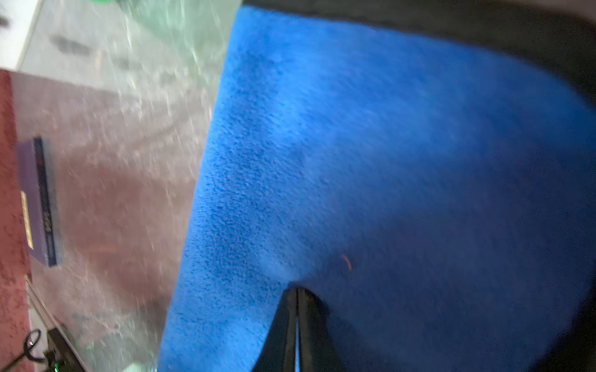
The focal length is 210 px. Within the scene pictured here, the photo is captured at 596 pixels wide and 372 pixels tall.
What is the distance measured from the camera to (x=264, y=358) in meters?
0.060

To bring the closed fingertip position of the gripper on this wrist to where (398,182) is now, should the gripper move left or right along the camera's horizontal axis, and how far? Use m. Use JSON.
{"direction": "right", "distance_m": 0.036}

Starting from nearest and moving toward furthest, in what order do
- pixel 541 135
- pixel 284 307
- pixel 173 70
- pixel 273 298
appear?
pixel 541 135, pixel 284 307, pixel 273 298, pixel 173 70

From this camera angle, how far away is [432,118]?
0.067 metres

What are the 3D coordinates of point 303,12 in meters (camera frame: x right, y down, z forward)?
(0.003, -0.061, 0.080)

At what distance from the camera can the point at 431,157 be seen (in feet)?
0.225

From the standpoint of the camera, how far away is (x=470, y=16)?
62 millimetres

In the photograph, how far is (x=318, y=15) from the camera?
0.078 meters

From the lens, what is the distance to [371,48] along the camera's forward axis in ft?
0.236

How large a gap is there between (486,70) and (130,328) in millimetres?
309

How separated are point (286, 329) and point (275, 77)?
89mm

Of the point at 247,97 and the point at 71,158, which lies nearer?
the point at 247,97

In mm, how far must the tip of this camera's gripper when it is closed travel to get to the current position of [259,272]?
22

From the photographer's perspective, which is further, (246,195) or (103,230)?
(103,230)

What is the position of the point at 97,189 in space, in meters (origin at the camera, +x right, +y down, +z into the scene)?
(-0.210, 0.006, 0.221)

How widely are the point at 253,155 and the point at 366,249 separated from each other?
62 millimetres

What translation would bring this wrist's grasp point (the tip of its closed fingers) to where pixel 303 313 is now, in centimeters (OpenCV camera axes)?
(0.3, -0.5, -1.7)

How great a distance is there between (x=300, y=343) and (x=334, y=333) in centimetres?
3.0

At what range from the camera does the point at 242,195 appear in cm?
10.5

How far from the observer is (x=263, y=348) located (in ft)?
0.209

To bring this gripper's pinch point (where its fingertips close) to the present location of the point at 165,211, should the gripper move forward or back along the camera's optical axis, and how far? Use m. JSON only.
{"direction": "forward", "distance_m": 0.062}

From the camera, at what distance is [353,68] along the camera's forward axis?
74 millimetres

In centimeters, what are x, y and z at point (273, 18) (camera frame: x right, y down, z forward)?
(-0.9, -6.4, 8.6)

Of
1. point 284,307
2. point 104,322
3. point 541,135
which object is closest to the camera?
point 541,135

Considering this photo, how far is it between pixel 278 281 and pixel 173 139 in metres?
0.114

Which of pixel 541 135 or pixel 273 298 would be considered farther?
pixel 273 298

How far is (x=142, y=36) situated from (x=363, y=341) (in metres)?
0.227
